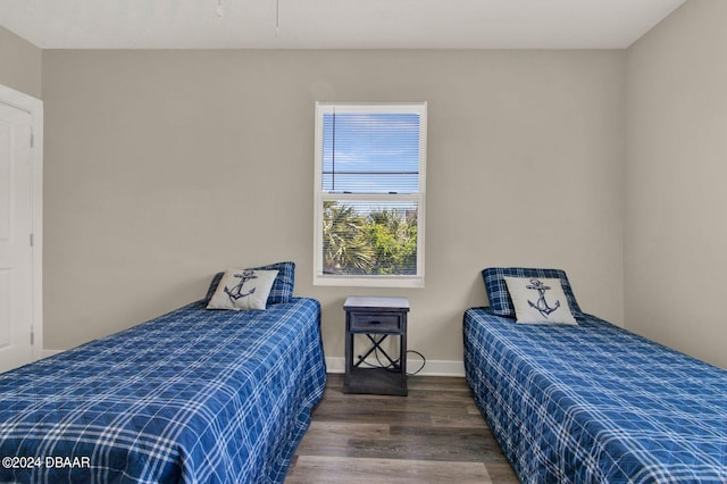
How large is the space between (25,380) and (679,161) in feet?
11.4

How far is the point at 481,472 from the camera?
181cm

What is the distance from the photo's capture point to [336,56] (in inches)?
123

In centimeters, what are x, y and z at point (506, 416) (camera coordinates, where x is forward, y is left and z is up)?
(193, -70, -86)

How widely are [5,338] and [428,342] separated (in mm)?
3237

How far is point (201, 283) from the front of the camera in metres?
3.16

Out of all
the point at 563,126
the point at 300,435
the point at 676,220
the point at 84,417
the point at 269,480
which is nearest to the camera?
the point at 84,417

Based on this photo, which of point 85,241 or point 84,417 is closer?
point 84,417

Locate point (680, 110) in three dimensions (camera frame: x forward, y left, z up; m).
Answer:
(2.44, -1.98, 0.82)

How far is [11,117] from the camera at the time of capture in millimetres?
2984

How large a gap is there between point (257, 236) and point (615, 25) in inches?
119

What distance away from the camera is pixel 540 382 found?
63.3 inches

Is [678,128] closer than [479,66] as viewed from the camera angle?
Yes

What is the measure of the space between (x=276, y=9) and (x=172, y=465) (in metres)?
2.64

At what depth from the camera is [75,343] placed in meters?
3.22

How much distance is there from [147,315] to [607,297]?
3.68 metres

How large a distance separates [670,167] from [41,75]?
475cm

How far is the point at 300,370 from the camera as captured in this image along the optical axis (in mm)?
2229

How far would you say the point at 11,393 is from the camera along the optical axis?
1.23 m

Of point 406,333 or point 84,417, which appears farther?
point 406,333

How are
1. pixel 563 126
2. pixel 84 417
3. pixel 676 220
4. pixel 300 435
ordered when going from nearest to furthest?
1. pixel 84 417
2. pixel 300 435
3. pixel 676 220
4. pixel 563 126

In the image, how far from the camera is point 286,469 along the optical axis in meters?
1.78

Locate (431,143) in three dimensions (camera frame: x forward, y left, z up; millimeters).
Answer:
(3096, -534, 777)
